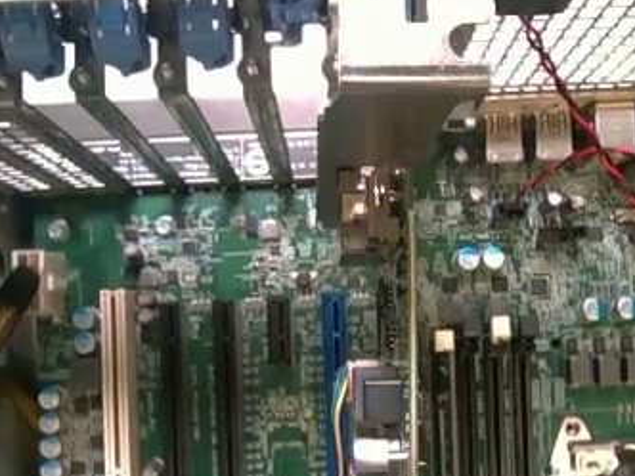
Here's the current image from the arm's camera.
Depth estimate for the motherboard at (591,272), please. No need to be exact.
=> Approximately 11 inches.
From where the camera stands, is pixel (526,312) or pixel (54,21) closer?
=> Pixel (54,21).
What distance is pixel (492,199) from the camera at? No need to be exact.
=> Approximately 12 inches.
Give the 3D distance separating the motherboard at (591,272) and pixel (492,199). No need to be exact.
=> Approximately 2 inches.
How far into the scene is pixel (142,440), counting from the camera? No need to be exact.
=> Approximately 11 inches.
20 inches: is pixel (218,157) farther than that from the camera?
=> No.
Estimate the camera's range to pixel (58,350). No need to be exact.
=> Approximately 11 inches.
